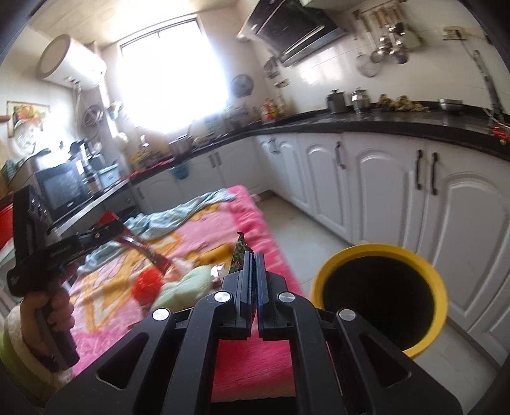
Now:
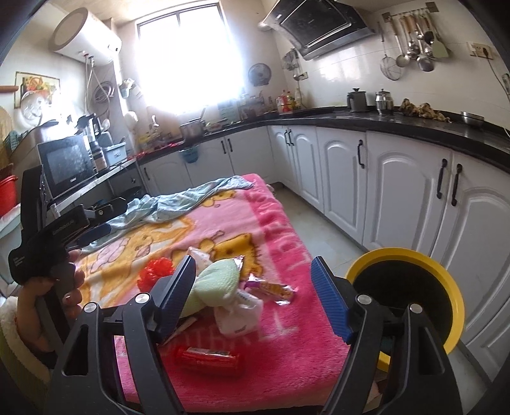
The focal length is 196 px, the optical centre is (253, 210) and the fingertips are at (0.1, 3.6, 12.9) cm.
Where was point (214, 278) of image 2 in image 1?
[190, 282]
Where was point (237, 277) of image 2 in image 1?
[209, 280]
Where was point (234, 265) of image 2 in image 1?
[208, 270]
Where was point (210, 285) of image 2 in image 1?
[187, 288]
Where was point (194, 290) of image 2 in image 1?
[175, 293]
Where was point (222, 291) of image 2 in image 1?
[195, 292]
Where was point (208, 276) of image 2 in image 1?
[186, 281]
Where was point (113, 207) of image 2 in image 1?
[109, 229]
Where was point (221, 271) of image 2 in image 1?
[197, 276]
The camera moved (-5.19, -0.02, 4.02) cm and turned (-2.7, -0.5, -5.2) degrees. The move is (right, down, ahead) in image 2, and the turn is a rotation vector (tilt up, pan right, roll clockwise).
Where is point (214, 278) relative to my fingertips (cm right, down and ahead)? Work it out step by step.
Same point in image 1: (190, 282)
Lens distortion: too large to triangulate
Estimated depth ≈ 24.2 cm
Right of the camera ≈ -5.1 cm
Down from the camera ≈ 8.9 cm
Offset = (right, down, depth) - fingertips = (-5.1, 8.9, 24.2) - (0.1, 3.6, 12.9) = (-5.2, 5.3, 11.3) cm
Between the fingers? no
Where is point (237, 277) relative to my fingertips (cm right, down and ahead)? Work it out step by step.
Same point in image 1: (209, 280)
Lens distortion: too large to triangulate
Estimated depth ≈ 24.3 cm
Right of the camera ≈ -2.0 cm
Down from the camera ≈ 8.7 cm
Offset = (right, down, depth) - fingertips = (-2.0, 8.7, 24.3) - (0.1, 3.6, 12.9) = (-2.1, 5.1, 11.4) cm
Between the fingers? no
